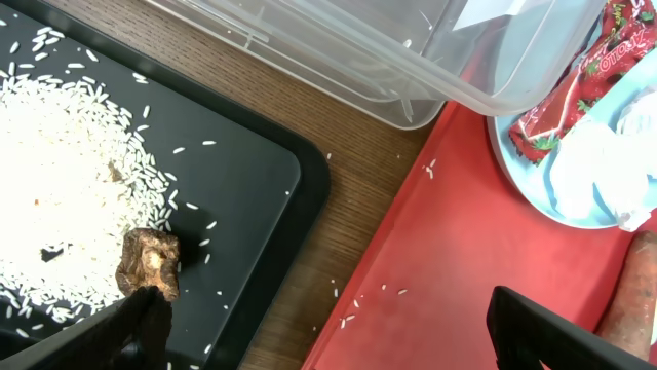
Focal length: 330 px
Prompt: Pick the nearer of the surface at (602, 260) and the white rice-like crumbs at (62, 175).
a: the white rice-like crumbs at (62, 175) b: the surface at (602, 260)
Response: a

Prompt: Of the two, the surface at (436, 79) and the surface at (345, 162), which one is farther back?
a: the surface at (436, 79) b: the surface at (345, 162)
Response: b

